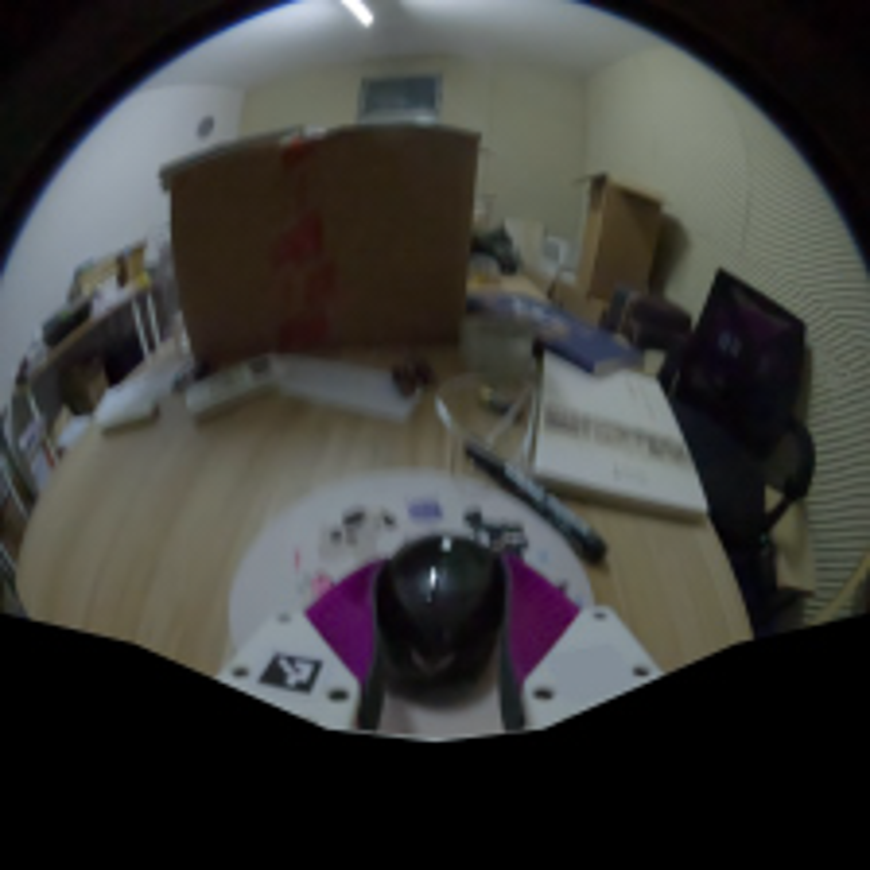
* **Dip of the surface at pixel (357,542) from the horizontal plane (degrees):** 1°
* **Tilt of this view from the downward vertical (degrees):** 51°
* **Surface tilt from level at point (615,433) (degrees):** 1°
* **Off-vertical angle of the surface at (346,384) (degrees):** 89°
